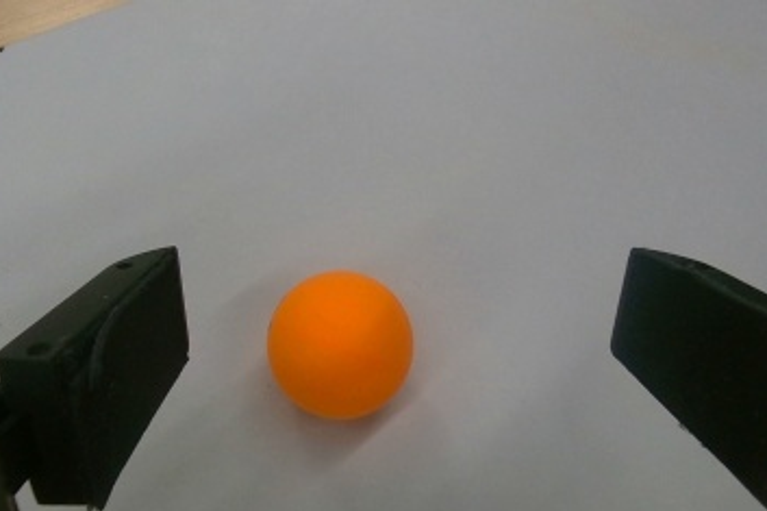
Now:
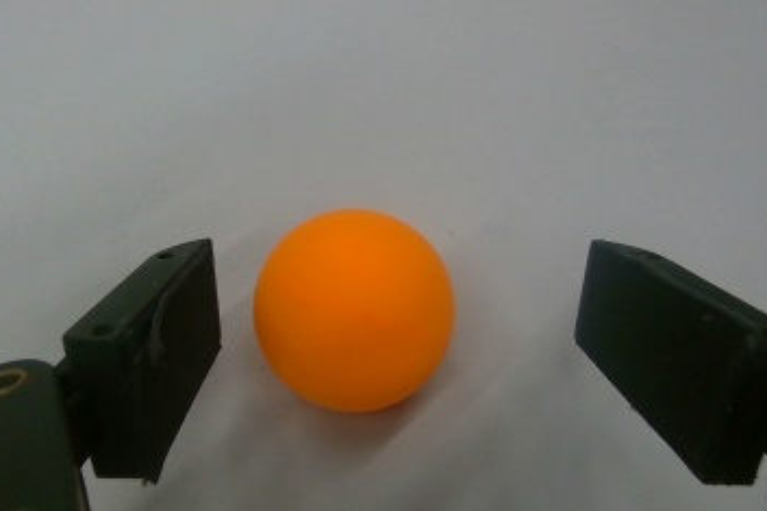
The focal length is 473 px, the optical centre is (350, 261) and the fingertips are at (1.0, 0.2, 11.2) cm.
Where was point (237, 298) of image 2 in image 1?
[250, 330]
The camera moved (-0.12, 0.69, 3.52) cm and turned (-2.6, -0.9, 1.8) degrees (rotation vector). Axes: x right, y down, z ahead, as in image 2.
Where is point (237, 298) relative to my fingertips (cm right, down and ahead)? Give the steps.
In image 1: (250, 330)
Lens distortion: small
With the camera's turn undone = (250, 330) rotated by (2.6, 0.9, -1.8) degrees = (260, 311)
Shift in x = 260 - 237 = 23 px
Pixels from centre = 260 - 350 = -90 px
Depth = (focal length * move right - pixels from centre * move ahead) / shift = (473 * (-0.12) - (-90) * 3.52) / 23 = (-56.76 - (-316.8)) / 23 = 260.04 / 23 = 11.3 cm
Right of the camera = (x - centre x) * depth / focal length = (237 - 350) * 11.3 / 473 = -2.7 cm
Down from the camera = (y - centre y) * depth / focal length = (298 - 261) * 11.3 / 473 = 0.9 cm
Offset = (right, down, depth) - fingertips = (-2.7, 0.9, 11.3) - (1.0, 0.2, 11.2) = (-3.7, 0.7, 0.1) cm
Is that point where the fingertips would close? maybe
